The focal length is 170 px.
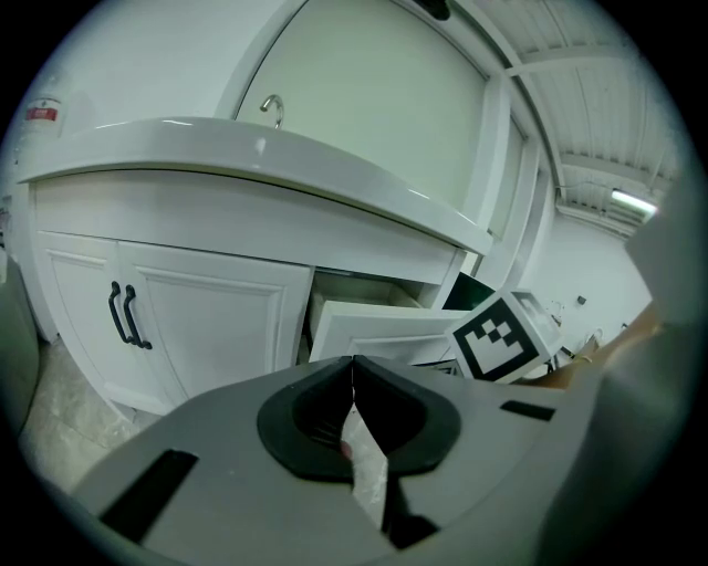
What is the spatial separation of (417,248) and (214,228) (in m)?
0.300

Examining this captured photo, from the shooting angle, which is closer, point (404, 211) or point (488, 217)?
point (404, 211)

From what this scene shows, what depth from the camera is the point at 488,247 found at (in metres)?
0.303

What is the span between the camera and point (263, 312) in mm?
225

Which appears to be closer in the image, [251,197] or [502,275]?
[251,197]

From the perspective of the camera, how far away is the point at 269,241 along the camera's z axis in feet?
0.623

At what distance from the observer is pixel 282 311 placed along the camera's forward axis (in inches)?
9.25

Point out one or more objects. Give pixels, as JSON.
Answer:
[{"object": "open drawer", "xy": [382, 333]}]

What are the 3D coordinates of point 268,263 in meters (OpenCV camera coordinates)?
(-0.108, -0.021, 0.201)

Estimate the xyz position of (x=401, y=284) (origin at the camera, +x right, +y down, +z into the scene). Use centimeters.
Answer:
(13.1, 1.3, 43.9)

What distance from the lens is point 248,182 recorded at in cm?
15.3

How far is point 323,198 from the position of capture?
19.1 cm

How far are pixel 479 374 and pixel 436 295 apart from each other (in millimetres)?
280

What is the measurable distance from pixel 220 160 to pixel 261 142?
0.136 ft

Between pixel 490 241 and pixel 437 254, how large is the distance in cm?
14.2

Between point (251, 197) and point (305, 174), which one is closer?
point (305, 174)

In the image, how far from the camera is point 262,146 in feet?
0.383

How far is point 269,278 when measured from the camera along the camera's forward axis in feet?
0.684
